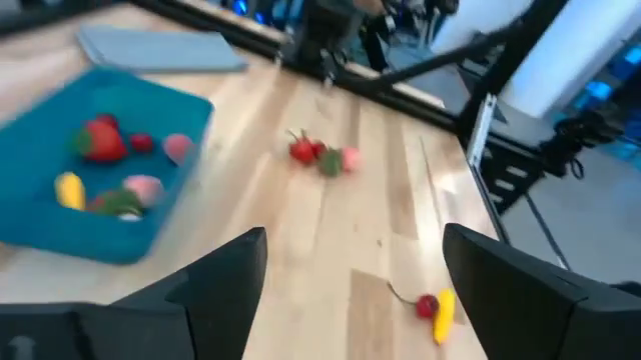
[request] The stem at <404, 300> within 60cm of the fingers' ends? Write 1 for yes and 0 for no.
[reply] 1
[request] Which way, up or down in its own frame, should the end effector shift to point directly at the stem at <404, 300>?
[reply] down
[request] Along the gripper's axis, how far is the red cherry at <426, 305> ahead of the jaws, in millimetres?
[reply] around 164mm
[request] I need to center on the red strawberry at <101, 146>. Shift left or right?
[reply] left
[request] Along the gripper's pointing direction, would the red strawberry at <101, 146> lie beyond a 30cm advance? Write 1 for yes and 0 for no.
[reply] 0
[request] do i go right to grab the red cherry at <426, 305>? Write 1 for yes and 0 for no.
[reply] 1
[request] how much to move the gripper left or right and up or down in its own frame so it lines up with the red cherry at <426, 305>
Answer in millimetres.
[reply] right 91mm and down 169mm
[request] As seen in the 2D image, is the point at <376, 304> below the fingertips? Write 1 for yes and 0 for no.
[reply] 1
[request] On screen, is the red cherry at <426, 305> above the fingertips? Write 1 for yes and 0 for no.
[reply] 0
